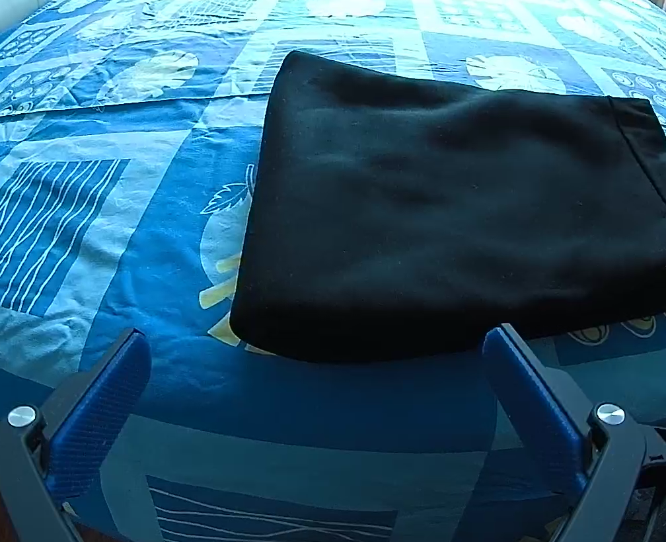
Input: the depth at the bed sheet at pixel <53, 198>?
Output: Somewhere near 27.5 cm.
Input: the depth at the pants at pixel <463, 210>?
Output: Somewhere near 19.7 cm.
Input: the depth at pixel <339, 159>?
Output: Somewhere near 21.5 cm.
